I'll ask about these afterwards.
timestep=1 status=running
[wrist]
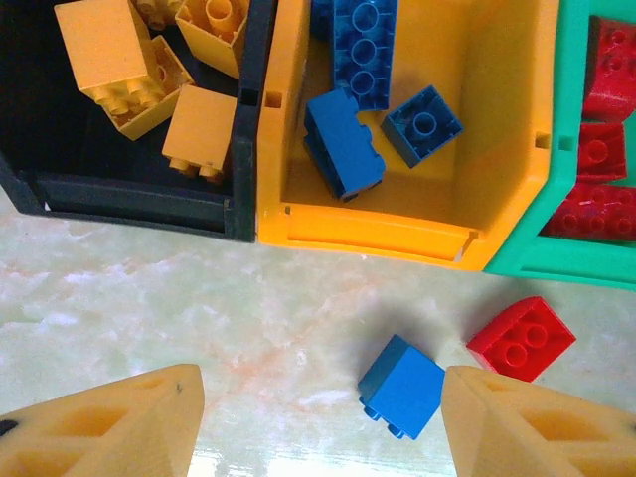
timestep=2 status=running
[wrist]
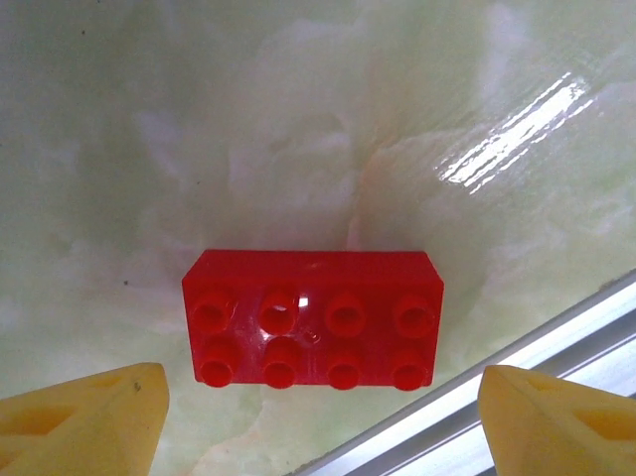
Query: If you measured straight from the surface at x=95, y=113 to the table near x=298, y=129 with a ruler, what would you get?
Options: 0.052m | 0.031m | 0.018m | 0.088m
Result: 0.052m
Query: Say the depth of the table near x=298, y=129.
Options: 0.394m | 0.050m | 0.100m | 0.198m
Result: 0.100m
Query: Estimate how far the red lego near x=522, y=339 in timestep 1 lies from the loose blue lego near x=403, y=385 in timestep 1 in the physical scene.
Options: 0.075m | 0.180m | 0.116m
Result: 0.075m
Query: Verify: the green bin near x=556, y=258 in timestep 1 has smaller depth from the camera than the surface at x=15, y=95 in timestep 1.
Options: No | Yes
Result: No
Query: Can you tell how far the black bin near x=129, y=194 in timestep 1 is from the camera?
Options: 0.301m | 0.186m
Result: 0.186m
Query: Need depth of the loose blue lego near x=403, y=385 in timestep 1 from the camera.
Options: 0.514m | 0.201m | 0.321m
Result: 0.201m
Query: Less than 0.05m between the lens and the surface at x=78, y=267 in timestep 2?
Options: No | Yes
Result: No
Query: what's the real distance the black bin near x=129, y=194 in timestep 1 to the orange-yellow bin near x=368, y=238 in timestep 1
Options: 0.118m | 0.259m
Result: 0.118m
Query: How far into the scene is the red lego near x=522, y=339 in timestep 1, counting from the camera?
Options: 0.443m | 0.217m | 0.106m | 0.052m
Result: 0.217m
